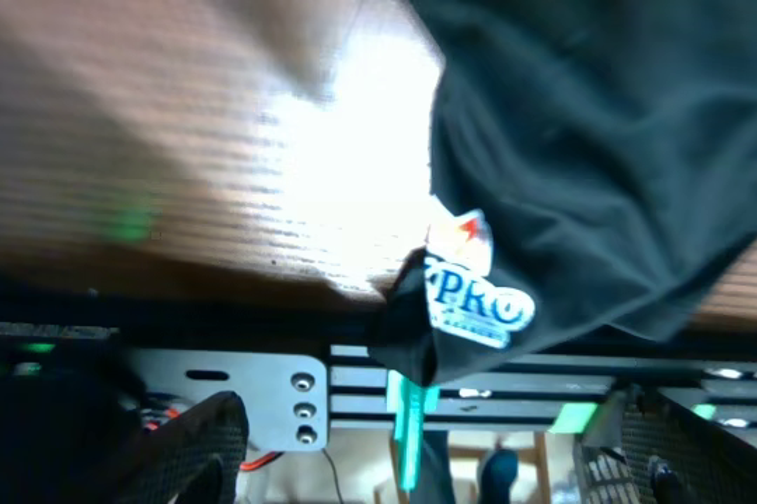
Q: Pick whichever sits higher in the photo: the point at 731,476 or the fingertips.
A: the fingertips
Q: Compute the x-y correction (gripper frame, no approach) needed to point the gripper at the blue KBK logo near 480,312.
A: right 0.017 m, down 0.021 m
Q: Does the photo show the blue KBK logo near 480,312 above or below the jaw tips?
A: above
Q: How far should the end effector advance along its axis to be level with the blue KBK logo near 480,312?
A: roughly 0.069 m
